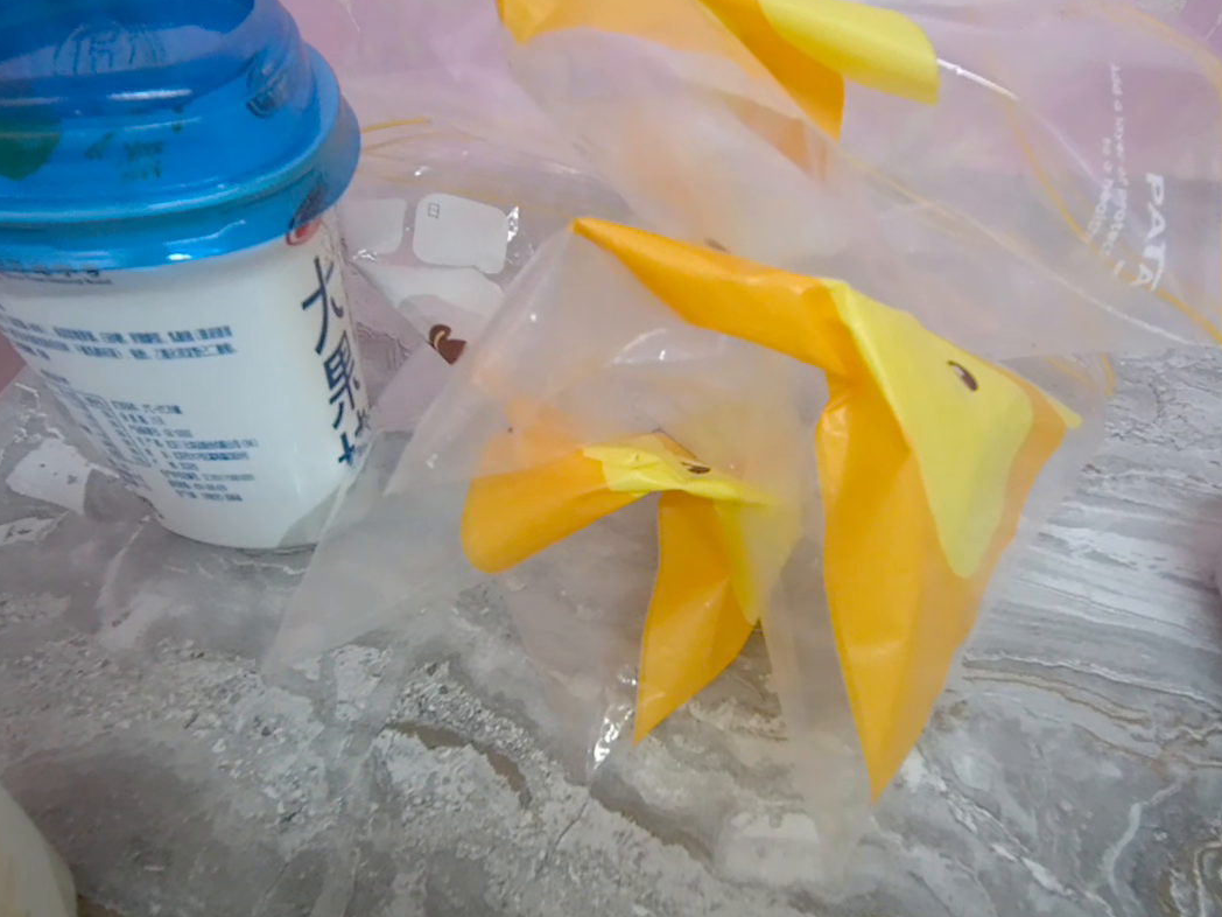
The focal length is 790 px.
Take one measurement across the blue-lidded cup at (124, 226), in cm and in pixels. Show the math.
Real size ≈ 8.7 cm
Endpoints: (15, 347), (300, 35)
Apparent size = sqrt((300 - 15)^2 + (347 - 35)^2) = 423 px
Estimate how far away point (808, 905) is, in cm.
15.8
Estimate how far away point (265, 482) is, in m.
0.196
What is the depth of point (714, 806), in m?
0.171
